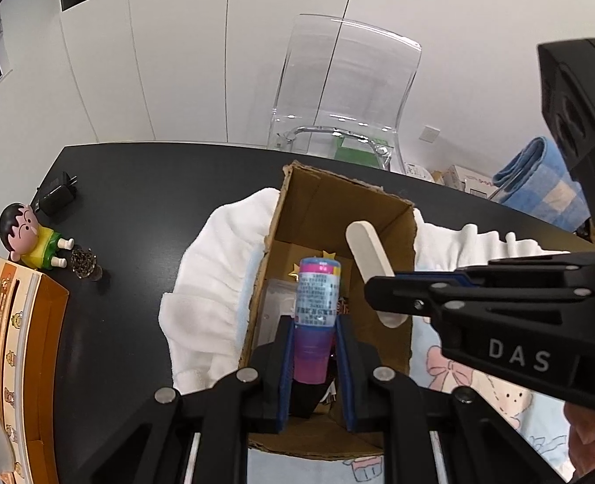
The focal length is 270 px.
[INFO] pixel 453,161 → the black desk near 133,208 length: 150.3 centimeters
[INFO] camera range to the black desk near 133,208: 33.5 centimeters
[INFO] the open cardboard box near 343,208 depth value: 23.4 centimeters
